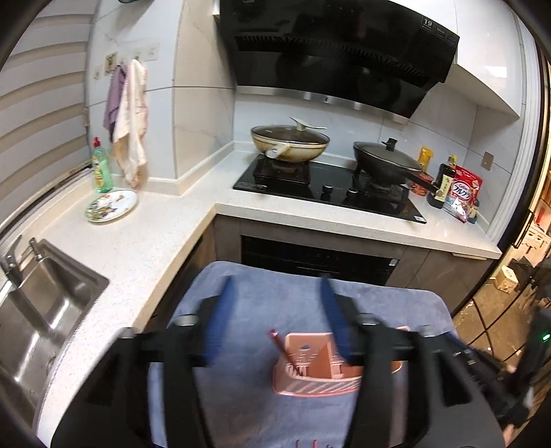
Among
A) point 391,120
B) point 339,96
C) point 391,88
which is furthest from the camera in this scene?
point 391,120

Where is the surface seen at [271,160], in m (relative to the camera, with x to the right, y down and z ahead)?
(-0.021, -0.281, 0.921)

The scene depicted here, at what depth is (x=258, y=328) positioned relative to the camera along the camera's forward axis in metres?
0.380

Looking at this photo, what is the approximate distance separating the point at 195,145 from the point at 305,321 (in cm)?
68.0

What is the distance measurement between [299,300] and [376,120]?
0.987m

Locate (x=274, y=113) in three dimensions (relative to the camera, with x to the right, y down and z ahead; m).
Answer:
(-0.010, -0.575, 1.005)

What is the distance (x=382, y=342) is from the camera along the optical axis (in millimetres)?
63

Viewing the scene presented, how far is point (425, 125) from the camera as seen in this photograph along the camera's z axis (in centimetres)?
88.1

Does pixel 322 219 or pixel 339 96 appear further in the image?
pixel 339 96

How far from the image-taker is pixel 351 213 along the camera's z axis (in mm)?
679

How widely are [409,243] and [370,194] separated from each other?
274 mm

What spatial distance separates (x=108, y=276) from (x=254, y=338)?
1.125ft

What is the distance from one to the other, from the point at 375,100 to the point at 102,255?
1195mm

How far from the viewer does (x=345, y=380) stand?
0.626 feet

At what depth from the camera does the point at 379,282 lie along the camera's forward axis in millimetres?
768

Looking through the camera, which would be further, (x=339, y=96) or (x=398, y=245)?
(x=339, y=96)

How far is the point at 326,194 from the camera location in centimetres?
75.3

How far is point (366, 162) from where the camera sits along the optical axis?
75.3cm

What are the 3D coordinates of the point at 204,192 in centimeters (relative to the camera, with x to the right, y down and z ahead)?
(-24.3, -10.4, 68.8)

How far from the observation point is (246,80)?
84.5 centimetres

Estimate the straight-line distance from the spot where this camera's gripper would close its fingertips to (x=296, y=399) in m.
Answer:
0.296

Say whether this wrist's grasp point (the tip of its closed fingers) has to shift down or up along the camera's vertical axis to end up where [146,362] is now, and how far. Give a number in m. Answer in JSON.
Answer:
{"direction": "down", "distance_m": 0.025}

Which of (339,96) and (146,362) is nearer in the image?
(146,362)

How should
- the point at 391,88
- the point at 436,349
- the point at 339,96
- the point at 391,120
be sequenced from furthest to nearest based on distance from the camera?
the point at 391,120, the point at 339,96, the point at 391,88, the point at 436,349

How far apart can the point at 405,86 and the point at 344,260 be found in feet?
2.680

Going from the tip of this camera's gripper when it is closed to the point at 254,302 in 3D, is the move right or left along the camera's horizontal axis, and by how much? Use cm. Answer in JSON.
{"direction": "left", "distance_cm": 4.6}

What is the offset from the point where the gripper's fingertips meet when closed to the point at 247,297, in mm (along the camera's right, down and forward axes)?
(-62, 127, 308)
